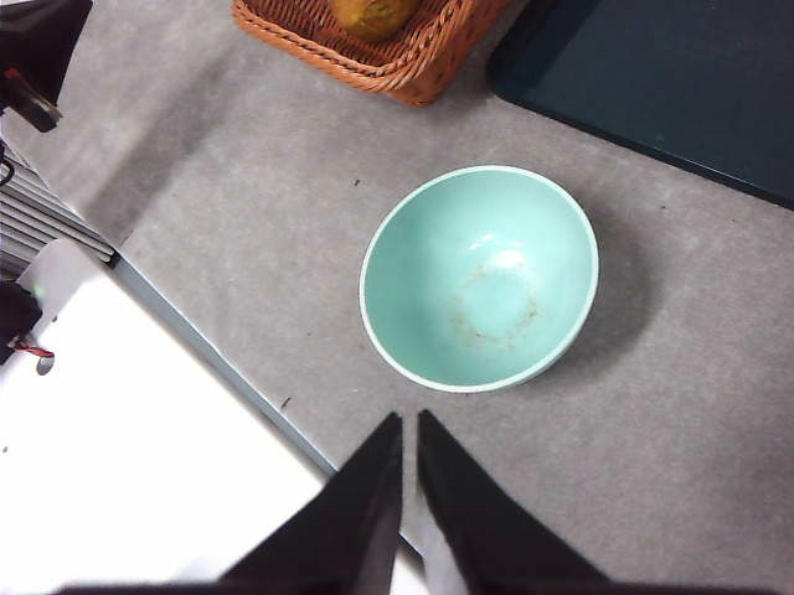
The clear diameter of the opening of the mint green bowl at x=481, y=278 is 112 mm.
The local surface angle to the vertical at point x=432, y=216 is 19 deg.
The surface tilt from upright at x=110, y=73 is 90 deg.
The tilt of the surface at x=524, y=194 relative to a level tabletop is 75 deg.
